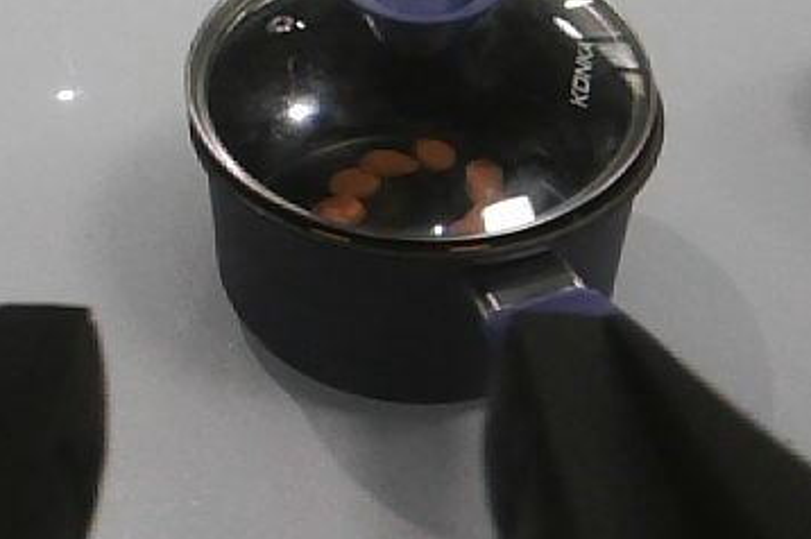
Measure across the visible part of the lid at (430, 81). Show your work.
True span ≈ 16.8 cm
Opposite edges: (189, 81), (651, 81)
Apparent span = 651 − 189 = 462 px
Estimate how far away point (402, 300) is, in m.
0.363
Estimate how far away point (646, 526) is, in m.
0.084
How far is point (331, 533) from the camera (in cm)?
37.1
